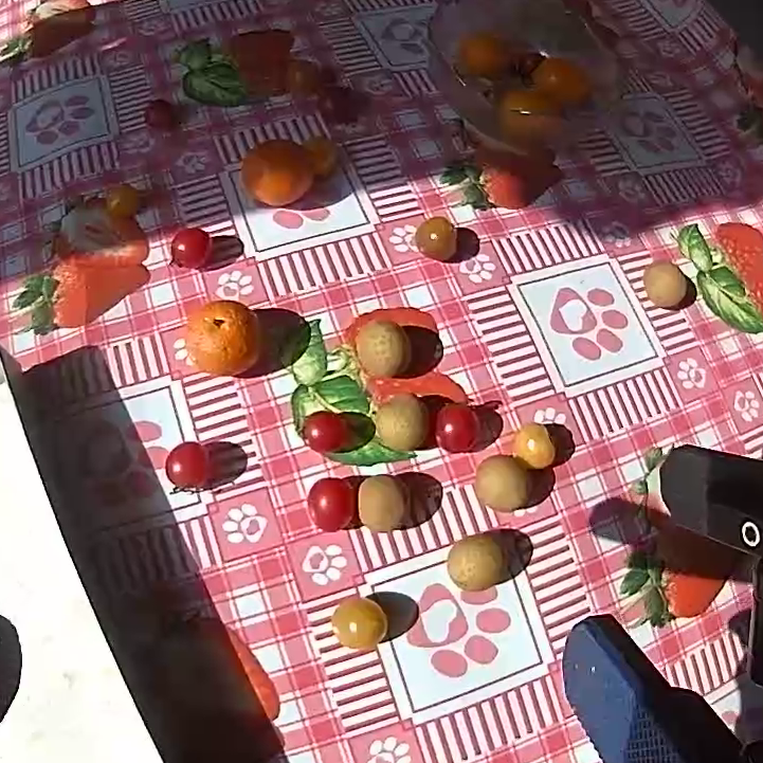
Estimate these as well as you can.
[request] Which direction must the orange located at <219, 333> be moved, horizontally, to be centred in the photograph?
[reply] right
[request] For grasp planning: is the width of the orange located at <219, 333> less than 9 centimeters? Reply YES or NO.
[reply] YES
